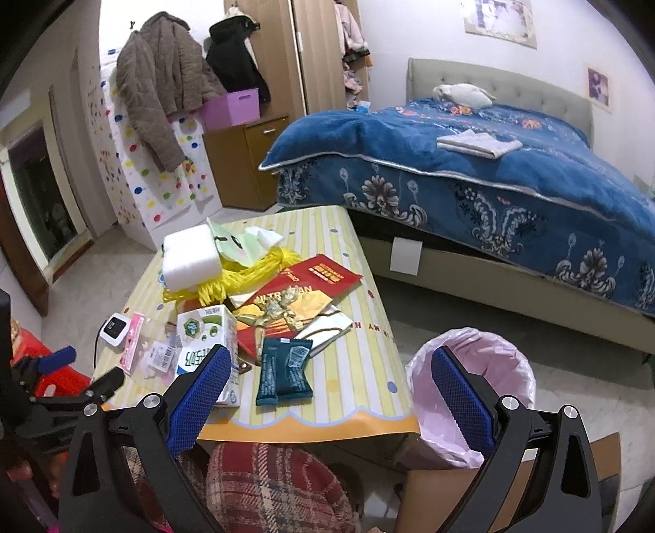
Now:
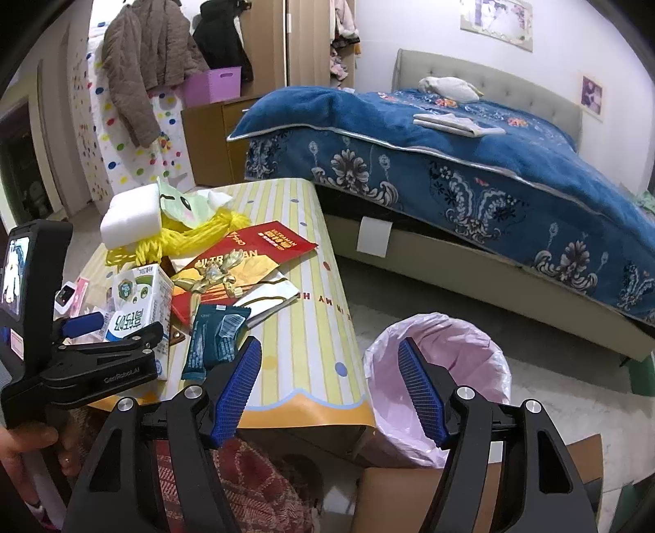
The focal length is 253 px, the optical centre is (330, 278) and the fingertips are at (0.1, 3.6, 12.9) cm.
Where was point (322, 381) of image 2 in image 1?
[377, 398]
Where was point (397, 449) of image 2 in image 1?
[435, 453]
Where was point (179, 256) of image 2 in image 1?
[238, 294]
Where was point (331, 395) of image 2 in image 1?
[385, 409]
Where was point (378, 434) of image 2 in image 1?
[420, 440]
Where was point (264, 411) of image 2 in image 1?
[332, 427]
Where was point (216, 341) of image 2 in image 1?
[286, 371]
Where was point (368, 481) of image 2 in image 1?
[412, 482]
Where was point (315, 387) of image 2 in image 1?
[372, 404]
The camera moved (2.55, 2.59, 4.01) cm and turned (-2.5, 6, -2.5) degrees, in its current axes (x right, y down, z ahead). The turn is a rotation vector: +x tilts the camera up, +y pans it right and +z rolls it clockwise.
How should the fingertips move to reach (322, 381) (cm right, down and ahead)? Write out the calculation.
Same point in image 1: (377, 398)
Lens distortion: too large to triangulate
Depth by eye ≈ 20.4 cm
Right of the camera ≈ -0.7 cm
Down from the camera ≈ 8.7 cm
From the fingertips = (right, down, depth) - fingertips = (-0.7, 8.7, 20.4) - (0.1, 3.6, 12.9) = (-0.8, 5.1, 7.5) cm
Would closing now pinch that exact spot? no
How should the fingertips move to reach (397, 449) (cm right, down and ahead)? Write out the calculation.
Same point in image 1: (435, 453)
Lens distortion: too large to triangulate
Depth by eye ≈ 27.5 cm
Right of the camera ≈ 8.9 cm
Down from the camera ≈ 23.0 cm
From the fingertips = (right, down, depth) - fingertips = (8.9, 23.0, 27.5) - (0.1, 3.6, 12.9) = (8.8, 19.4, 14.6) cm
Would closing now pinch that exact spot? no
